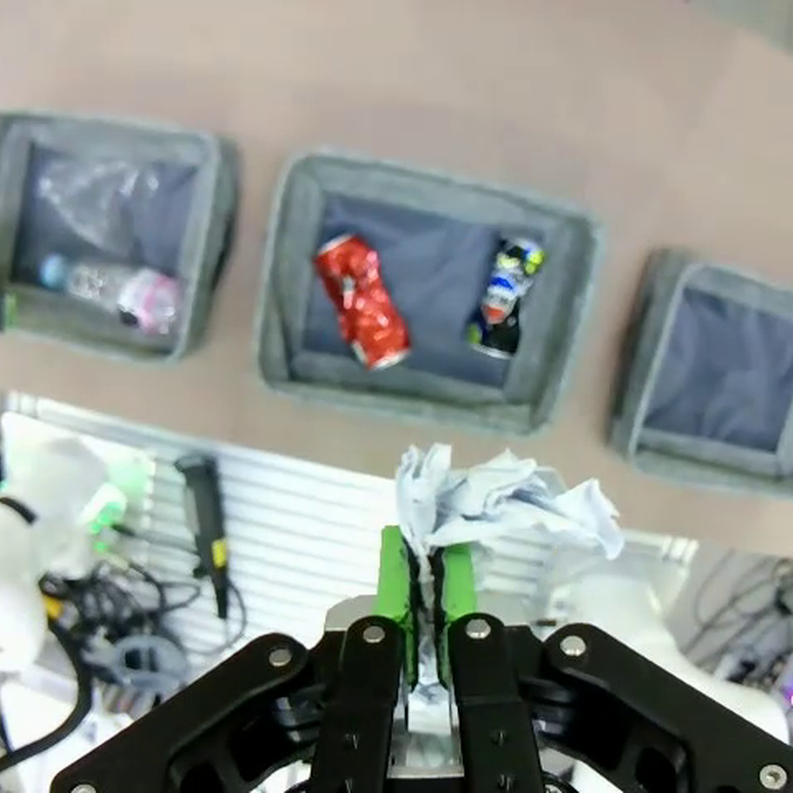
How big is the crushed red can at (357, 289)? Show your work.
True size ≈ 12.7 cm
Edge pixels: (337, 237), (388, 366)
Size in the image = √((388 - 337)² + (366 - 237)²) = 139 px
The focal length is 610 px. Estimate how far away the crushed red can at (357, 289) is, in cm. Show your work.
Distance = focal length × true size / size in the image = 610 × 12.7 / 139 = 55.7 cm
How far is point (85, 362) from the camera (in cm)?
61.0
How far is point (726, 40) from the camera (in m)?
0.503
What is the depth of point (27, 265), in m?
0.570
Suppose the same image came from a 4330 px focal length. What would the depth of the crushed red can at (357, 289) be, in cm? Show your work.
Distance = focal length × true size / size in the image = 4330 × 12.7 / 139 = 395.6 cm
